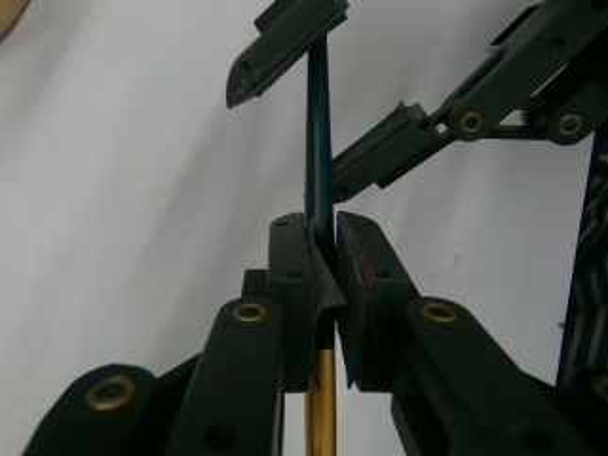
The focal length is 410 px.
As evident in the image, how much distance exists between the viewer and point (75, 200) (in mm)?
194

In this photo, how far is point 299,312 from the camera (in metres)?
0.077

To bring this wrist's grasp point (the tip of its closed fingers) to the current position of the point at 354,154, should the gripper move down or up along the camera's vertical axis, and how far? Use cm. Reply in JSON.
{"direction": "up", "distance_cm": 2.6}

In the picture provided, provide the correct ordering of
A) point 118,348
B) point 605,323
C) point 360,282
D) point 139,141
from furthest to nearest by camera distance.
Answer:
point 605,323 > point 139,141 > point 118,348 > point 360,282

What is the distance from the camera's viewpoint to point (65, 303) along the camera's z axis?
0.598ft

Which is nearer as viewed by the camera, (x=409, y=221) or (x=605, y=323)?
(x=409, y=221)

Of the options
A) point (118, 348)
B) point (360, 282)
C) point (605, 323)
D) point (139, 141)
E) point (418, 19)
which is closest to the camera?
point (360, 282)

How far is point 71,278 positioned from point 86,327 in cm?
2.4

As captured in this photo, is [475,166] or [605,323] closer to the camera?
[475,166]

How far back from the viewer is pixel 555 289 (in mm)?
205

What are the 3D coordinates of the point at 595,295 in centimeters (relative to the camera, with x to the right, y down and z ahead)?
(19.0, 4.4, 27.9)

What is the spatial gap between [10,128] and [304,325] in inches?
8.04

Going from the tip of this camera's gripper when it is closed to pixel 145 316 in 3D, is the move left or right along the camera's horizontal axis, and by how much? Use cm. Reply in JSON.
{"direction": "left", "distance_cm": 7.5}

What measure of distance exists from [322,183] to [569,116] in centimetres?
6.4

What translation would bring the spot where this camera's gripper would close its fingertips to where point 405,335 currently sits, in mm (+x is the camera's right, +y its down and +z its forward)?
(14, 11, -43)

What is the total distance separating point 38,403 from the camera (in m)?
0.171

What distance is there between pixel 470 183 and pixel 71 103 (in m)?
0.209

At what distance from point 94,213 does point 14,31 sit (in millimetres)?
114

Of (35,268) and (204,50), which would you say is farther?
(204,50)

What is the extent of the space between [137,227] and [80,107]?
0.236 ft

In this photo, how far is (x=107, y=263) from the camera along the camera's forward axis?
0.188 metres

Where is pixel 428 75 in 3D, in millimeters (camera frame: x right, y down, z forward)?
(67, -83, 228)

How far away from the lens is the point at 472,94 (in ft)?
0.352

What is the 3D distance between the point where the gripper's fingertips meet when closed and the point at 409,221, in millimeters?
106

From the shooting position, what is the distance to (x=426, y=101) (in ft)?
0.734

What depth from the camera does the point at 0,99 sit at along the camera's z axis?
20.2 centimetres

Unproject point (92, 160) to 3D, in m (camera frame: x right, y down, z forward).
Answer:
(-0.106, -0.034, 0.199)
